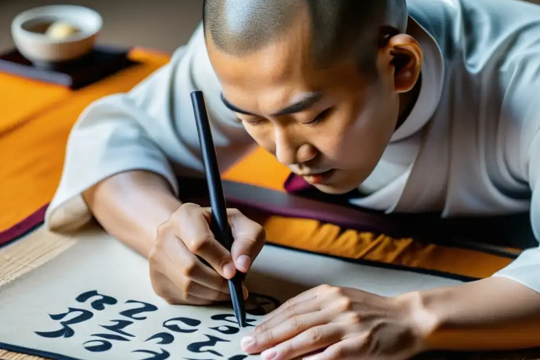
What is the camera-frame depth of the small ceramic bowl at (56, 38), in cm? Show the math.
Opposite edges: (12, 39), (102, 22)
Actual size parallel to the image plane ≈ 23.0 cm
Size in pixels = √((102 − 12)² + (39 − 22)²) = 92 px
Focal length ≈ 910 px
Distance = focal length × actual size / size in pixels = 910 × 23.0 / 92 = 227.5 cm
